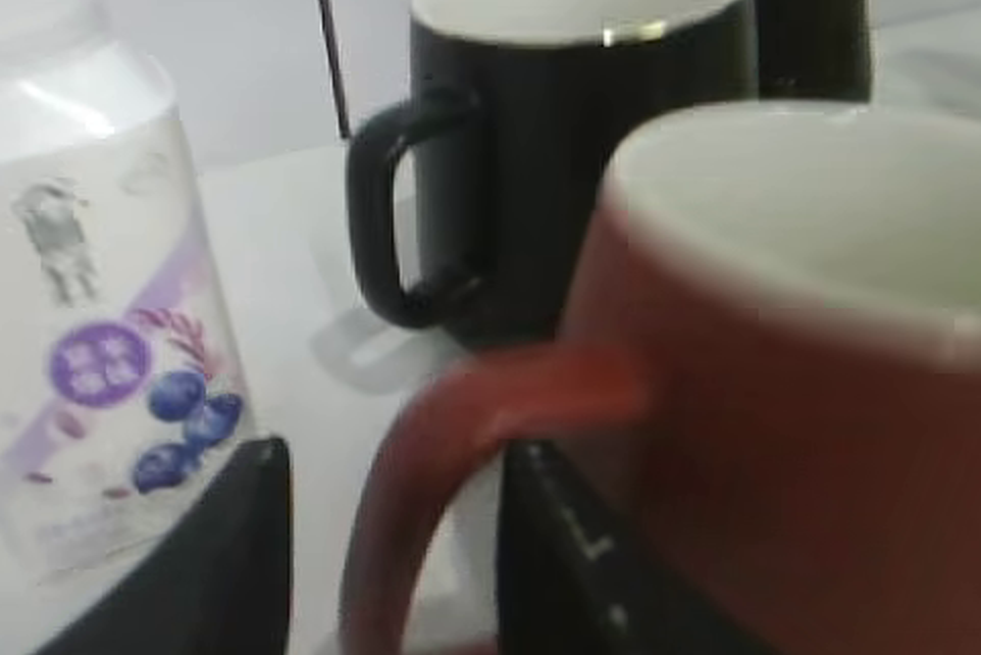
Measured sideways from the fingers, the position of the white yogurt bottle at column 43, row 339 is 6.4 cm left.
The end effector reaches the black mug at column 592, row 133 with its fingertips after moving 4.5 cm right, 1.9 cm up and 11.2 cm forward.
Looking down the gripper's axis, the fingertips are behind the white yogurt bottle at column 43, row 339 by 7.0 cm.
